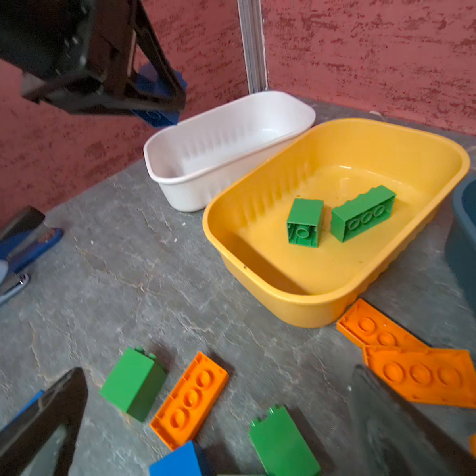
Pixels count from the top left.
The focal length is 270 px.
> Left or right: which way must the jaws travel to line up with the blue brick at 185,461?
From the hand's current position, the blue brick at 185,461 is to the left.
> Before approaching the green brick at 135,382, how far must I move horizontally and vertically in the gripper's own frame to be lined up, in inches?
To line the gripper up with the green brick at 135,382 in its own frame, it should move 2.4 in left and 4.3 in down.
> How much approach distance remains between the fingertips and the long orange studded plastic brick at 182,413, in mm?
In the pointing direction, the distance still to close between the jaws and the long orange studded plastic brick at 182,413 is 65 mm.
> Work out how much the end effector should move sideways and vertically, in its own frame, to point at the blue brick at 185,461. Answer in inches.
To line the gripper up with the blue brick at 185,461 in its own frame, it should move 0.7 in left and 4.5 in down.
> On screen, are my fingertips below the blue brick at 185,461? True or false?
False.
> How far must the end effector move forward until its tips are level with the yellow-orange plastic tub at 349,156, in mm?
Counting only the direction the gripper points, the yellow-orange plastic tub at 349,156 is ahead of the jaw tips by 294 mm.
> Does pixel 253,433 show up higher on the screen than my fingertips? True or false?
False.
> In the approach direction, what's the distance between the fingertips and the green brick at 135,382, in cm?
In the gripper's forward direction, the gap from the tips to the green brick at 135,382 measures 7.9 cm.
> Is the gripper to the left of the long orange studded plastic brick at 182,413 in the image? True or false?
false
